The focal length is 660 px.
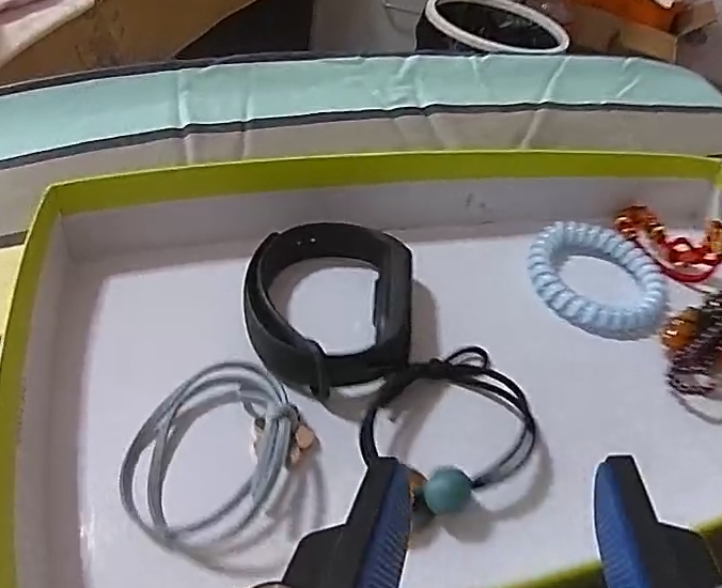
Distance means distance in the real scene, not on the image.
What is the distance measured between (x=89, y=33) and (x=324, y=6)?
2.021 ft

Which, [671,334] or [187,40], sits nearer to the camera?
[671,334]

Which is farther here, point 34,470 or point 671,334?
point 671,334

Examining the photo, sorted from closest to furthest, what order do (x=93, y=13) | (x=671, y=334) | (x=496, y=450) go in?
(x=496, y=450) < (x=671, y=334) < (x=93, y=13)

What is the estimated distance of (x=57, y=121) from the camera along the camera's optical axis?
0.913ft

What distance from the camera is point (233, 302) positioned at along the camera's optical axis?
21.9 cm

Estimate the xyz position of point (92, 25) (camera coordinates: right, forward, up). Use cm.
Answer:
(-34.6, 71.5, 32.2)

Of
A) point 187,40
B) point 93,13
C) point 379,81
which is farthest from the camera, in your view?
point 187,40

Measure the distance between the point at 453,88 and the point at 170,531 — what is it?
25.6 cm

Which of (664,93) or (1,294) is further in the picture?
(664,93)

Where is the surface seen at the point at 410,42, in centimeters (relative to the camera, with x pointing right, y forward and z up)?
(8.1, 121.5, 48.9)

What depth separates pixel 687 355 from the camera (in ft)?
0.663

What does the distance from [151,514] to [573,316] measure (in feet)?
0.504

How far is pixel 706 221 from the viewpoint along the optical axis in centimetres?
27.2

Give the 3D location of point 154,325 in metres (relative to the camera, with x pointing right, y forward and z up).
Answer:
(-0.069, 0.209, -0.010)

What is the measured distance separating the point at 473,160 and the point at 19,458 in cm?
18.3

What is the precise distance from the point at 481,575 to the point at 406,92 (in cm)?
23.8

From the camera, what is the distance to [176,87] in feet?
0.992

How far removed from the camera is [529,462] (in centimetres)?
18.3

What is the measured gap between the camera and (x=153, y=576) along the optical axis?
0.152 meters

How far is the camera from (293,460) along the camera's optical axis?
17.7cm

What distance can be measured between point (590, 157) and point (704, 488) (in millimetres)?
137

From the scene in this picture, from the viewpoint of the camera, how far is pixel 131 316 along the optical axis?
0.692ft
